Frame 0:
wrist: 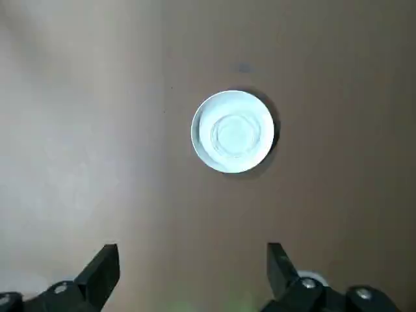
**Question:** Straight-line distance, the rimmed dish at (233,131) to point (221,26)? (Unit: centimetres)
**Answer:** About 22.5cm.

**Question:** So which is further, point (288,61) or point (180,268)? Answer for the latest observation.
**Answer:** Point (180,268).

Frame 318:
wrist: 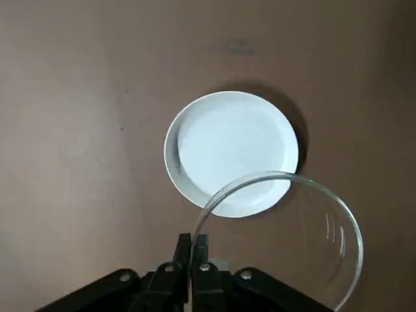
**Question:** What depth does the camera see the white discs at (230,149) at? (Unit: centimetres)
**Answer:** About 35.8cm.

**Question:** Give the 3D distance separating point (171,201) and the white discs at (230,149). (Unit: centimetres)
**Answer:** About 13.2cm.

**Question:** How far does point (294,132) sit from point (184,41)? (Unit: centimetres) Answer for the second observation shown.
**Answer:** About 18.6cm.

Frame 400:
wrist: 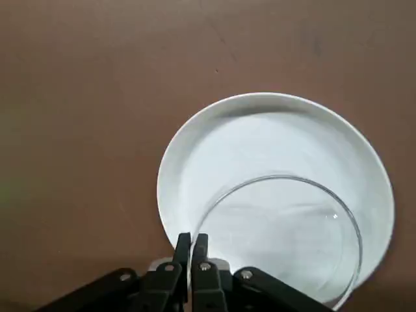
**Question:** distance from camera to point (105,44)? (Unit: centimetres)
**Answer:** About 23.6cm.

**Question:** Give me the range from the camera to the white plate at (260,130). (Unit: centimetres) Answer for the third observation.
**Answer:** About 20.5cm.

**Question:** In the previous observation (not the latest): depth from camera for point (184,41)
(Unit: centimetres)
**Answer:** About 30.9cm.

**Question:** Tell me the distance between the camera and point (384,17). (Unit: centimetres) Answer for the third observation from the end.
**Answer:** About 51.0cm.

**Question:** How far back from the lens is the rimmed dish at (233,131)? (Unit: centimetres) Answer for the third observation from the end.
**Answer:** About 57.4cm.

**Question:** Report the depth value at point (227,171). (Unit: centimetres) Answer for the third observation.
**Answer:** About 22.3cm.

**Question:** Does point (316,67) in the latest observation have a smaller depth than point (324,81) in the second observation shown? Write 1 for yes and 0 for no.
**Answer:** 1

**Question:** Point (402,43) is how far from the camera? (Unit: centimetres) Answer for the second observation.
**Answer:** About 28.6cm.

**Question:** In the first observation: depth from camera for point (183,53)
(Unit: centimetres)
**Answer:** About 54.7cm.

